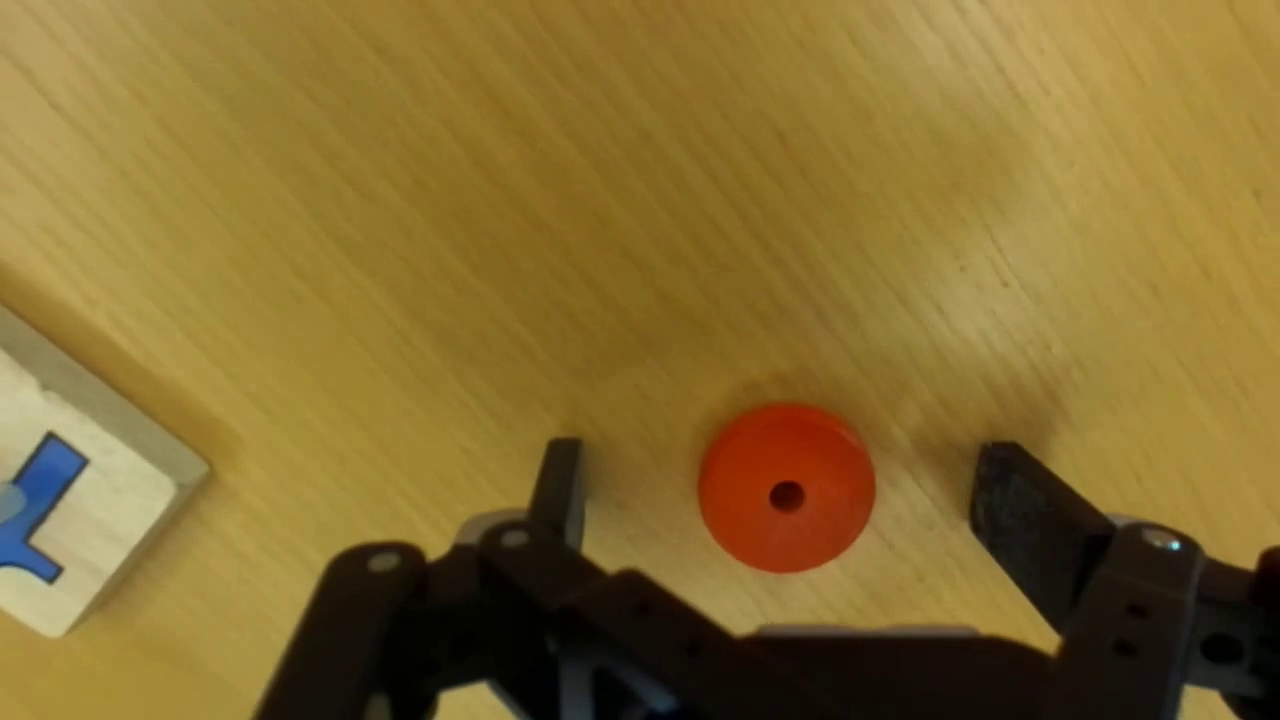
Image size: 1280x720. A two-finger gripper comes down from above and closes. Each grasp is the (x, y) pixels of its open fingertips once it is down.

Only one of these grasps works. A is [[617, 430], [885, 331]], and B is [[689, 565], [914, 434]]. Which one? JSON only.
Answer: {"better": "B", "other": "slips"}

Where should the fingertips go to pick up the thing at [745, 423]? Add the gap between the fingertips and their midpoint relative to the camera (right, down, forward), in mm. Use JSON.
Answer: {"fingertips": [[653, 522], [917, 439]], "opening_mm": 60, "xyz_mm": [30, 26, 160]}

